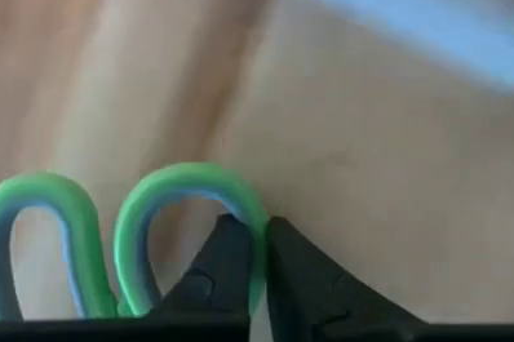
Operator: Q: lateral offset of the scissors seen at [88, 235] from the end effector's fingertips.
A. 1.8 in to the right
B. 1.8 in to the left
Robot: B.
